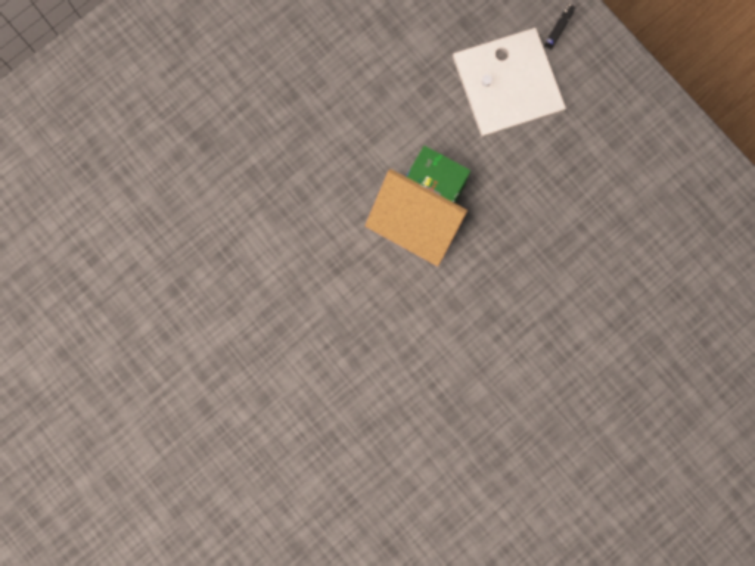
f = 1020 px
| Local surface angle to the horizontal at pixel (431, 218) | 52 deg |
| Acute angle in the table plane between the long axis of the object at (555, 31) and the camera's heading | 31 deg |
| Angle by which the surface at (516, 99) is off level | 0 deg |
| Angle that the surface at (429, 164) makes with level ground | 0 deg |
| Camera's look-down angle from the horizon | 81 deg |
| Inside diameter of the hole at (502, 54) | 1.6cm |
